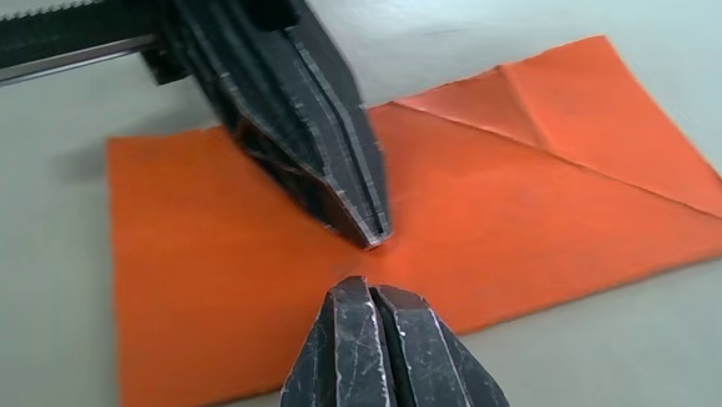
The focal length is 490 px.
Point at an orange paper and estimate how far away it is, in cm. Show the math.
Position in the image: (545, 185)
Edges: (115, 285), (687, 141)
Span in pixels = sqrt((687 - 115)^2 + (285 - 141)^2) = 590 px
Actual span: about 15.3 cm
Distance = focal length * actual span / span in pixels = 490 * 15.3 / 590 = 12.7 cm
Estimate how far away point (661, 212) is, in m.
0.12
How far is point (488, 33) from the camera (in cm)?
16.6
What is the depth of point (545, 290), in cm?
10.9
